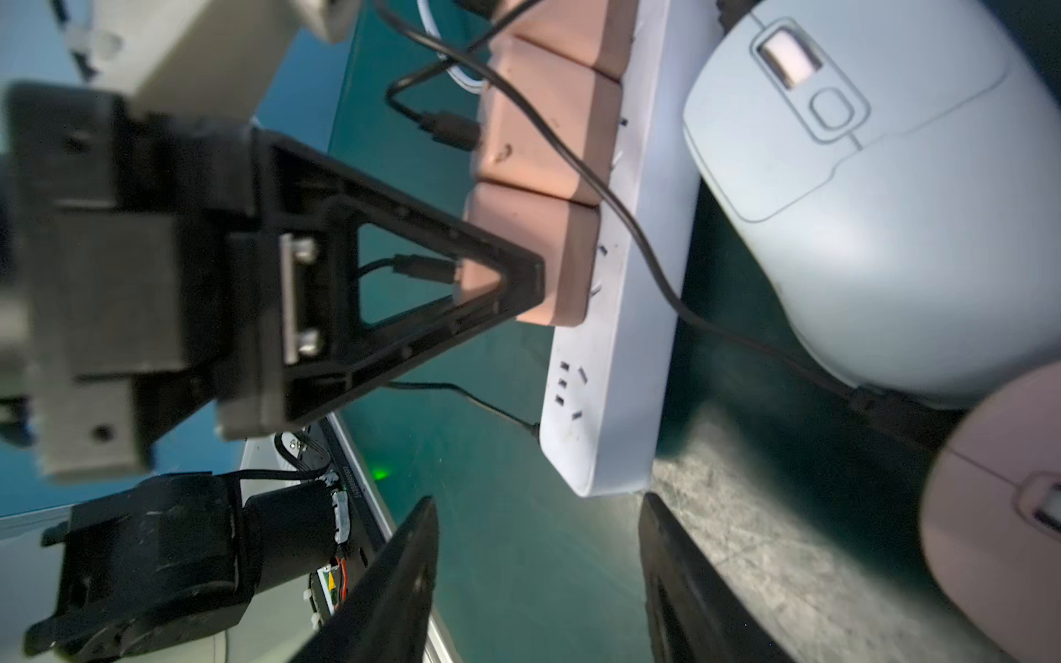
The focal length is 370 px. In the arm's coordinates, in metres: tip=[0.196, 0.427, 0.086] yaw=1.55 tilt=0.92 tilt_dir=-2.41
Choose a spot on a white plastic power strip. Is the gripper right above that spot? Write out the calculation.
White plastic power strip: pixel (609, 362)
Spot straight below the gripper: (604, 497)
Offset right in the picture ~ 0.006 m
Offset up in the picture ~ 0.041 m
Picture right, in the arm's axes = (cos(yaw), sin(yaw)) = (cos(1.55), sin(1.55)) = (0.021, 1.000)
Picture up, in the arm's axes = (-sin(yaw), cos(yaw)) = (-1.000, 0.021)
Move = offset right * picture right + offset up * picture up = 0.006 * (0.021, 1.000) + 0.041 * (-1.000, 0.021) = (-0.041, 0.007) m
New position = tip + move = (0.196, 0.427) + (-0.041, 0.007) = (0.155, 0.434) m
Distance to move = sqrt((-0.041)**2 + 0.007**2) = 0.042 m
Lined up (within 0.02 m)? 0.042 >= 0.02, so no
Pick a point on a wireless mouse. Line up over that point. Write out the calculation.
Wireless mouse: pixel (875, 118)
Spot straight below the gripper: (604, 497)
Offset right in the picture ~ 0.074 m
Offset up in the picture ~ 0.088 m
Picture right, in the arm's axes = (cos(yaw), sin(yaw)) = (cos(1.55), sin(1.55)) = (0.021, 1.000)
Picture up, in the arm's axes = (-sin(yaw), cos(yaw)) = (-1.000, 0.021)
Move = offset right * picture right + offset up * picture up = 0.074 * (0.021, 1.000) + 0.088 * (-1.000, 0.021) = (-0.086, 0.076) m
New position = tip + move = (0.196, 0.427) + (-0.086, 0.076) = (0.110, 0.503) m
Distance to move = sqrt((-0.086)**2 + 0.076**2) = 0.115 m
Lined up to begin with (within 0.02 m)? 0.115 >= 0.02, so no
